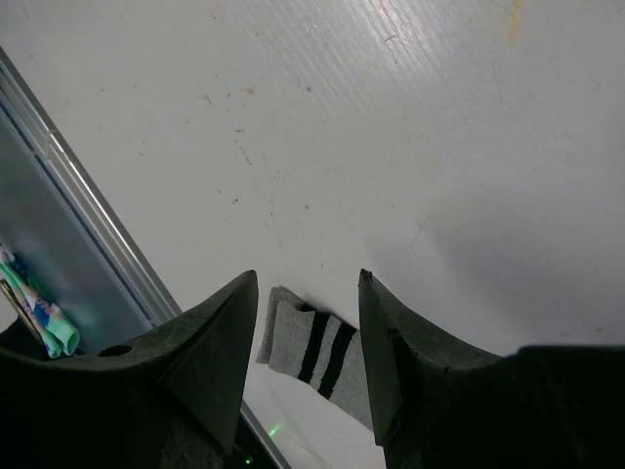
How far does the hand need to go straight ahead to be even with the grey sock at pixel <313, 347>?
0.027 metres

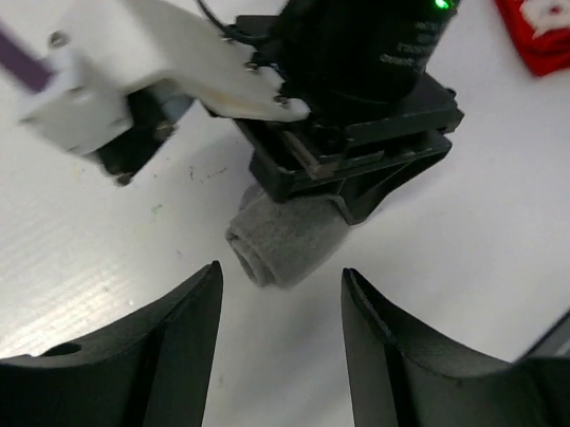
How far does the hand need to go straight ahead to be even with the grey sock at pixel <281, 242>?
0.054 metres

